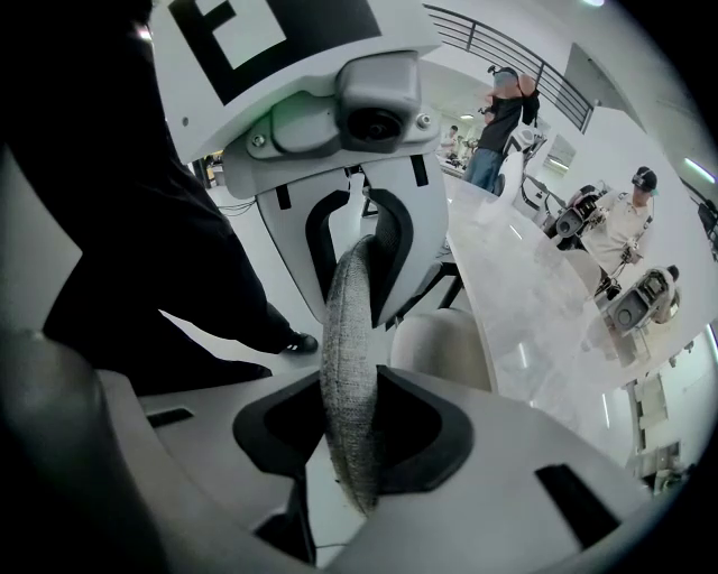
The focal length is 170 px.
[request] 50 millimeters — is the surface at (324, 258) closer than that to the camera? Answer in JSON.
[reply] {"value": false}
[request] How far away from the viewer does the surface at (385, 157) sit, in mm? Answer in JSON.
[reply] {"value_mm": 102}
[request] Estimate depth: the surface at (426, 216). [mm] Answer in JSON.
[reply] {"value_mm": 110}
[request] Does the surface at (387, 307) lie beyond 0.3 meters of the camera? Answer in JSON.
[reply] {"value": false}
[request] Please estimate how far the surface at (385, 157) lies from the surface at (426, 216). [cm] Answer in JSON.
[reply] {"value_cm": 5.1}
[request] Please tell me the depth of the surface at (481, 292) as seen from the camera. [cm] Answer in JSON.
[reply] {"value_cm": 21.1}
